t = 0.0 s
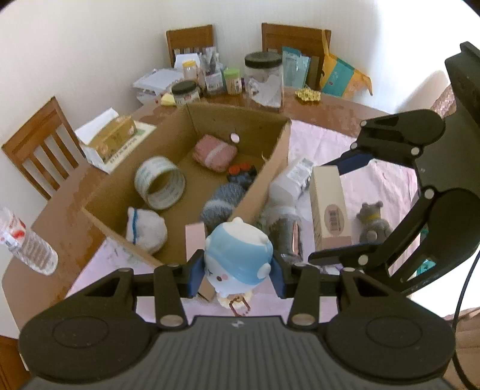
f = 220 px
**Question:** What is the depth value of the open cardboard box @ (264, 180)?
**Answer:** Roughly 293 millimetres.

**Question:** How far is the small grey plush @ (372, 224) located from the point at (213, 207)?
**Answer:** Roughly 238 millimetres.

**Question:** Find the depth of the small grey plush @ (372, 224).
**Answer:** Roughly 283 millimetres.

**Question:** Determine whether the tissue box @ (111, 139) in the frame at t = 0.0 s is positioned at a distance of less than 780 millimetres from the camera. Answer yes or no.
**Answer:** Yes.

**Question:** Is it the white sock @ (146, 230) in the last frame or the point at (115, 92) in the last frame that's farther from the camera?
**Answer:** The point at (115, 92) in the last frame.

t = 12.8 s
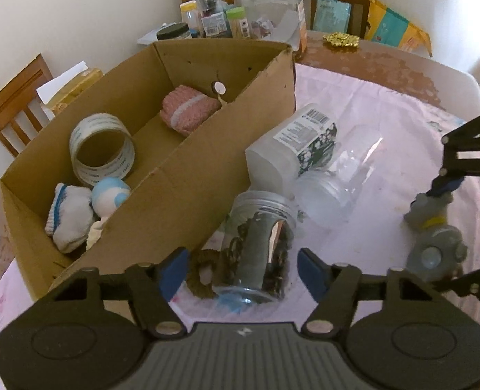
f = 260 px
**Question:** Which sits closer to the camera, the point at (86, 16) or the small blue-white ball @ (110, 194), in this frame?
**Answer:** The small blue-white ball @ (110, 194).

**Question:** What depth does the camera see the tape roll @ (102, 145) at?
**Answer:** Roughly 315 millimetres.

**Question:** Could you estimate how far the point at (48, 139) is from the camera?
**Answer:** Roughly 244 millimetres.

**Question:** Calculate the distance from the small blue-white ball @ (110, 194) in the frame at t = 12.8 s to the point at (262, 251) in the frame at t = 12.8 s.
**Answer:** Roughly 163 millimetres.

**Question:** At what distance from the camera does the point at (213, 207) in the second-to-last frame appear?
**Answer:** Roughly 329 millimetres.

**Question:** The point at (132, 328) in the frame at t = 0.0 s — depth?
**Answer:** Roughly 50 millimetres.

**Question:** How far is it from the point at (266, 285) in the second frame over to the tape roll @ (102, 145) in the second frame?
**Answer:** Roughly 288 millimetres.

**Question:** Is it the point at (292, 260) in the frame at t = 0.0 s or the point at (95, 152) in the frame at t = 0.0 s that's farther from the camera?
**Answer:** The point at (95, 152) in the frame at t = 0.0 s.

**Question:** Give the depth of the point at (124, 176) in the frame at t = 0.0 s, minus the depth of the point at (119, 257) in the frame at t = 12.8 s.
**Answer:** 199 millimetres.

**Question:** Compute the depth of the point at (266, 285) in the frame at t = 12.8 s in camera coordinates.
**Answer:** Roughly 157 millimetres.

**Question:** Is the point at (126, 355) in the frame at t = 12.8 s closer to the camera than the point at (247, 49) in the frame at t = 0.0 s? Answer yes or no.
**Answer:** Yes.

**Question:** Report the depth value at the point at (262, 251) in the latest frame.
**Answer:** Roughly 169 millimetres.

